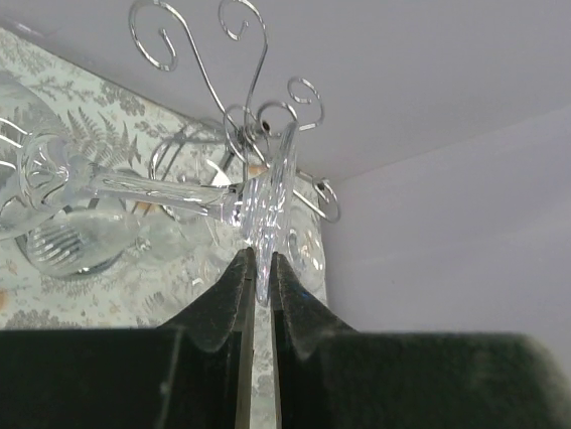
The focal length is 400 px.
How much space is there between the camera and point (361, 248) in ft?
3.228

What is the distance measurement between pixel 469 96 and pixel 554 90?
14.9 cm

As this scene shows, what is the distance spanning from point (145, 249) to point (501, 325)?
640 mm

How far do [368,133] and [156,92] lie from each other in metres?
0.450

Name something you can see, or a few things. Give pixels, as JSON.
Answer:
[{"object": "wine glass", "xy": [143, 190]}]

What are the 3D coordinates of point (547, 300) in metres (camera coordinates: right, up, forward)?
(0.453, -0.149, 0.698)

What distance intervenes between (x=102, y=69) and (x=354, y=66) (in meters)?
0.412

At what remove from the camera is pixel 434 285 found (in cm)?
83.6

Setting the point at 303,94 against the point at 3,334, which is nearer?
the point at 3,334

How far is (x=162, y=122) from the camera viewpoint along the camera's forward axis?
0.684 meters

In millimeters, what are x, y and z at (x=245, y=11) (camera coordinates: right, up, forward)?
(-56, 281, 540)

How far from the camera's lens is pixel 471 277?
79.4 cm

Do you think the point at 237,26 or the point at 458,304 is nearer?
the point at 237,26

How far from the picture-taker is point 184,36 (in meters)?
0.576

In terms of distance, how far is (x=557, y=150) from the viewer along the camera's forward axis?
0.769 m

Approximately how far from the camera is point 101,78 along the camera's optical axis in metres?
0.607

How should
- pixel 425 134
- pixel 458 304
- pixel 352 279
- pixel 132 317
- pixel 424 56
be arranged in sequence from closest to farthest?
pixel 132 317
pixel 424 56
pixel 458 304
pixel 425 134
pixel 352 279

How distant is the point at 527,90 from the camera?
743 millimetres
